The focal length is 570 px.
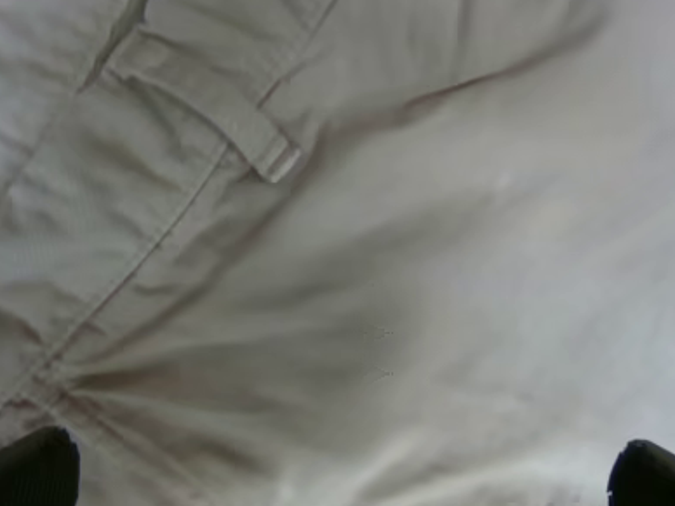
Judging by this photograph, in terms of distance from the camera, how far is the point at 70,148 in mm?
165

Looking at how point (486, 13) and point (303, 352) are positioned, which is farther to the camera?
point (303, 352)

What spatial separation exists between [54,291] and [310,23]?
11.2 cm

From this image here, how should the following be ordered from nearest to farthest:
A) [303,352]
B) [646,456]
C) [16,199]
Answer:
[646,456] → [16,199] → [303,352]

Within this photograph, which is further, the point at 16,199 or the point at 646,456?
the point at 16,199

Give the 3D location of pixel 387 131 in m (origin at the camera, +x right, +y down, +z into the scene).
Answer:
(0.015, -0.037, 0.175)

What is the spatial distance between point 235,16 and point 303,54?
2.2 centimetres

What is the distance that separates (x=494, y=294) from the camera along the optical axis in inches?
7.58

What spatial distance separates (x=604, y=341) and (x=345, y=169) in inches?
4.50

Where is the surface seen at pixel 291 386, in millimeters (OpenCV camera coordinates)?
(-16, 46, 192)

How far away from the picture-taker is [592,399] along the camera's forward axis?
0.208 metres

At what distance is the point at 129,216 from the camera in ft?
0.564

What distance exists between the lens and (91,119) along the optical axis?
0.164 metres

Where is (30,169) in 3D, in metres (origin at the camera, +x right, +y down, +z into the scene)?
(-0.089, -0.024, 0.165)

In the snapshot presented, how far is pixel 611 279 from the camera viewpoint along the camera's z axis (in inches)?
7.74

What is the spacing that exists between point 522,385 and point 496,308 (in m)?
0.033

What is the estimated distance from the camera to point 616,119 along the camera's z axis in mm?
182

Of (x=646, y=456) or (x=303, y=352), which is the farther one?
(x=303, y=352)

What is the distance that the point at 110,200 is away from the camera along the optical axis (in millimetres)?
170

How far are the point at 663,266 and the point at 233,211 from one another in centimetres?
15.1

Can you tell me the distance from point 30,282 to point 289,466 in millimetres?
105

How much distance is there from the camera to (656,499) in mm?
81

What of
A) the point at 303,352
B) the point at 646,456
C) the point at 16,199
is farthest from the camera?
the point at 303,352
